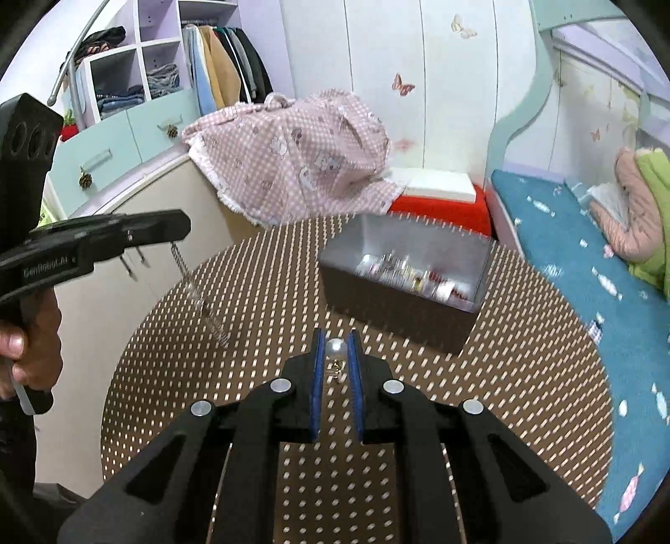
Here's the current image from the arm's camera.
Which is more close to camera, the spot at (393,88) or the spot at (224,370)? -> spot at (224,370)
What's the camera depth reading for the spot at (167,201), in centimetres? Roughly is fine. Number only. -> 79
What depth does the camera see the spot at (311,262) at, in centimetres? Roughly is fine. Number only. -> 33
